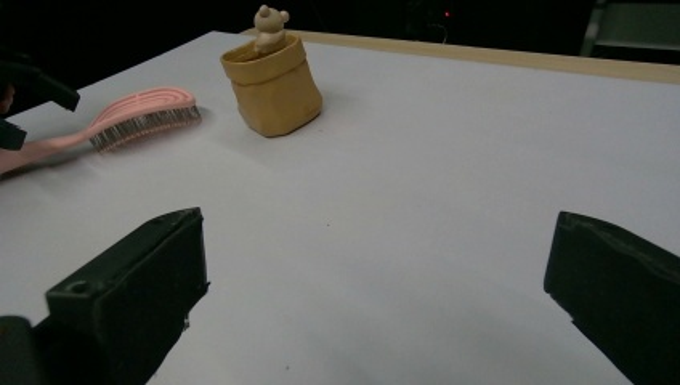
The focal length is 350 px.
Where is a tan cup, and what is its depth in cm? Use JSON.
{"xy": [275, 89], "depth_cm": 31.3}
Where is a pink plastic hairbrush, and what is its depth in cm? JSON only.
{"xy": [154, 109], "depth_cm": 37.1}
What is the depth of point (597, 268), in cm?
7.6
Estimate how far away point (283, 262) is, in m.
0.226
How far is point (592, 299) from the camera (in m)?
0.078
